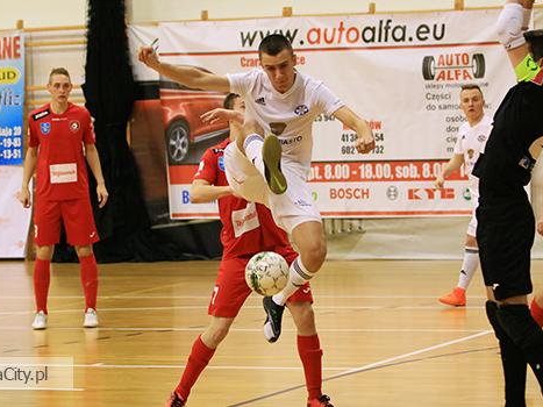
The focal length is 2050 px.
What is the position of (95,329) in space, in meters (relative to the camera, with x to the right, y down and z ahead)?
(-1.51, 1.09, 17.62)

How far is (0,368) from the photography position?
14.1 m

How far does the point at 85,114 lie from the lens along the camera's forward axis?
18480 mm

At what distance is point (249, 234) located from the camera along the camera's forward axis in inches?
446

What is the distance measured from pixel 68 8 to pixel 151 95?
249cm

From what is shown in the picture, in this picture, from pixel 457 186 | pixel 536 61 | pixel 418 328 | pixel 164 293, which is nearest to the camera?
pixel 536 61

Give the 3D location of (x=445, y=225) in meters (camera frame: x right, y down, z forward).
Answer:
(2.45, 0.30, 28.78)

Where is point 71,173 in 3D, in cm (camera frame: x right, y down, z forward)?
(-178, -26, 1818)

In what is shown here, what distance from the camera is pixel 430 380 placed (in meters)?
12.5

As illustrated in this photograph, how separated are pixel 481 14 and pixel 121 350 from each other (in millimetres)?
13826

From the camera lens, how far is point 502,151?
1001 centimetres

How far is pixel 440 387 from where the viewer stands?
12119mm

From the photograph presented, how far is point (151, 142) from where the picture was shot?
100 feet

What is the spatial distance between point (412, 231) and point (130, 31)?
5.21 metres

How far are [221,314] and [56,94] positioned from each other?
7.46 m

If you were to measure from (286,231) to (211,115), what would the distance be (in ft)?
2.96

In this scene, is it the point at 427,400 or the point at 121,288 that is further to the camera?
the point at 121,288

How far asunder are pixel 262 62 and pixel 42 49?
20926 mm

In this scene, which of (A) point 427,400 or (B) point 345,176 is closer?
(A) point 427,400

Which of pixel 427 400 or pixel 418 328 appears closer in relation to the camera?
pixel 427 400

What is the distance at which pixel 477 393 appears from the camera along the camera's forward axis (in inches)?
463

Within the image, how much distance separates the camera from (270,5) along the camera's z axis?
30.7 m

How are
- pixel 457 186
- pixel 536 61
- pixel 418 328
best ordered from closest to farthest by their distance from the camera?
1. pixel 536 61
2. pixel 418 328
3. pixel 457 186
